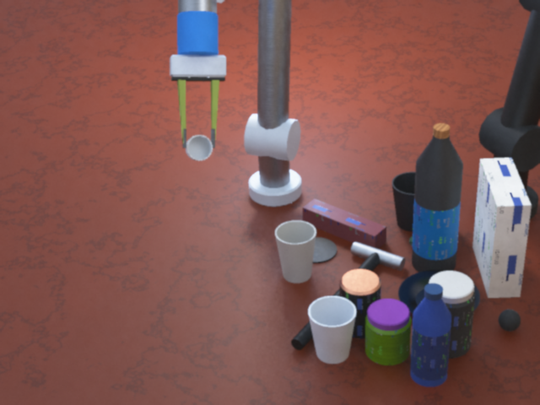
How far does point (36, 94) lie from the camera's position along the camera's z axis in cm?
263.7

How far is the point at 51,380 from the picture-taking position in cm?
168.0

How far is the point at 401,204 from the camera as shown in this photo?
6.468 ft

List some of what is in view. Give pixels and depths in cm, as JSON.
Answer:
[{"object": "bottle", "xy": [437, 203], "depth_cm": 178.3}, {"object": "cup", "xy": [332, 337], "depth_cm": 163.6}]

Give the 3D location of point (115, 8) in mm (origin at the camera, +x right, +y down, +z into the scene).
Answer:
(-512, -641, 3146)

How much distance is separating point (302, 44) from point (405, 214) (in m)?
1.006

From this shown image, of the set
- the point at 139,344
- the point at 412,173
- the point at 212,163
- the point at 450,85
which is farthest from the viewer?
the point at 450,85

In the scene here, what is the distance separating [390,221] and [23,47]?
143.4 cm

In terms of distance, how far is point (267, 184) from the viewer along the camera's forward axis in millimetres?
2109

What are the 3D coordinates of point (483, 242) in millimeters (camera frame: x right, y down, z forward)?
(412, 77, 1832)

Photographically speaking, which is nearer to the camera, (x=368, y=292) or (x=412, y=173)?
(x=368, y=292)

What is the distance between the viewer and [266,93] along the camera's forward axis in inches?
78.95

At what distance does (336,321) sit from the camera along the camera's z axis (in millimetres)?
1707

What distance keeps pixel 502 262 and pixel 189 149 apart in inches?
24.23

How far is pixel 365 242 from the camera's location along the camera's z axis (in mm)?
1957

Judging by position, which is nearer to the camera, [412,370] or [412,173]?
[412,370]

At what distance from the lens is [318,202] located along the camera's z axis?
80.58 inches

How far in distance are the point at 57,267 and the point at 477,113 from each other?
3.715 feet
